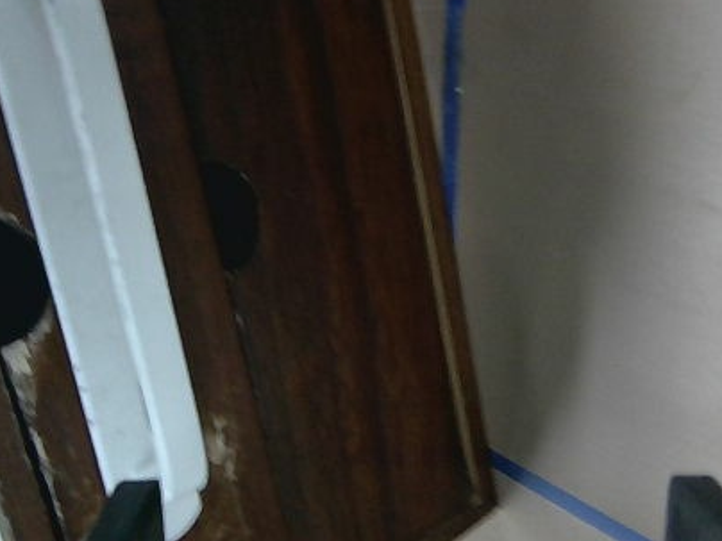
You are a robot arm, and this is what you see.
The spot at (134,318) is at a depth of 23 cm.
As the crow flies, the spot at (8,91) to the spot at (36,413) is 9 cm.
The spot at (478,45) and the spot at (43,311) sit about 19 cm from each other.
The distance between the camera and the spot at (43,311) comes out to 25 cm.
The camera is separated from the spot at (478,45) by 32 cm.
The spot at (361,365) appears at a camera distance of 33 cm.
